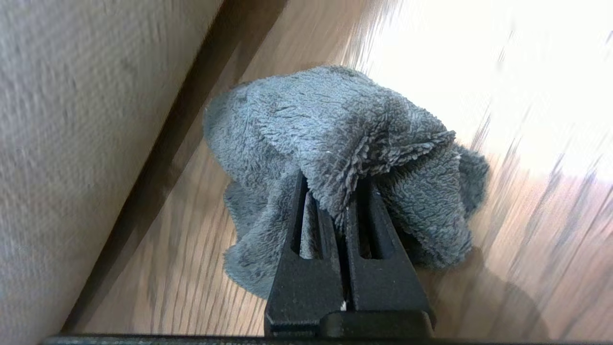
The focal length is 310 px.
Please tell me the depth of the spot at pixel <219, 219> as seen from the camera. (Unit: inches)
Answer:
8.4 inches
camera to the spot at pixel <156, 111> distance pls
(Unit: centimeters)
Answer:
17.5 centimeters
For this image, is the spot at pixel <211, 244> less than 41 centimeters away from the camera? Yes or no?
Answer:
yes
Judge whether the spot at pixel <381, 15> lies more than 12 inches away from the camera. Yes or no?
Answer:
no
